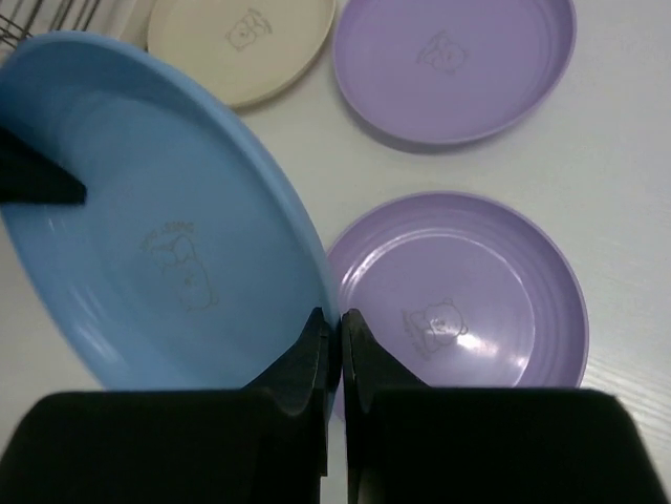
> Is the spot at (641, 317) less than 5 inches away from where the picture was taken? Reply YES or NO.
NO
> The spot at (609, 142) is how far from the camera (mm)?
Approximately 321 millimeters.
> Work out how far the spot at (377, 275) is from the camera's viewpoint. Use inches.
Maybe 13.3 inches.
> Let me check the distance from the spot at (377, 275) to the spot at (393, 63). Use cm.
19.4 centimeters or so.
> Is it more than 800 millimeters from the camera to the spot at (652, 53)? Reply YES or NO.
NO
